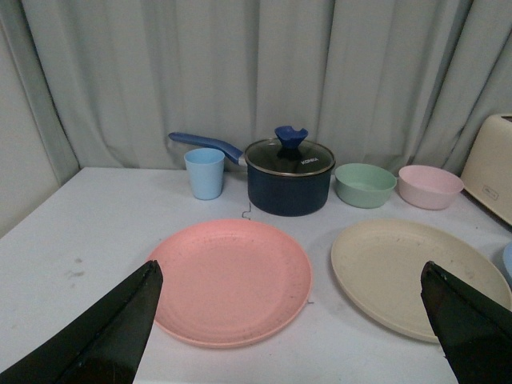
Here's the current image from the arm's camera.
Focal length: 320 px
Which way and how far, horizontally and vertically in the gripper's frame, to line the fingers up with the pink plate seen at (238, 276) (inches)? left by 1.3; down by 9.9
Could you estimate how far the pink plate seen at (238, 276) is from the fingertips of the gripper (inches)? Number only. 14.2
